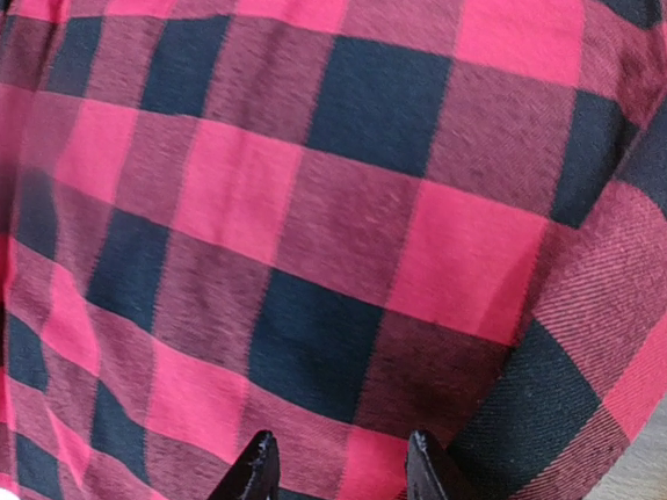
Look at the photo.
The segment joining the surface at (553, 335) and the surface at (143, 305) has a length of 5.3 in.
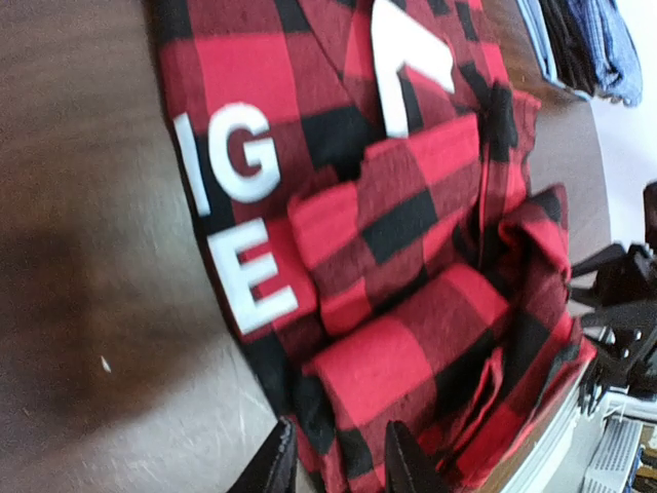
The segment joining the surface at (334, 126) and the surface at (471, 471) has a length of 6.3 in.
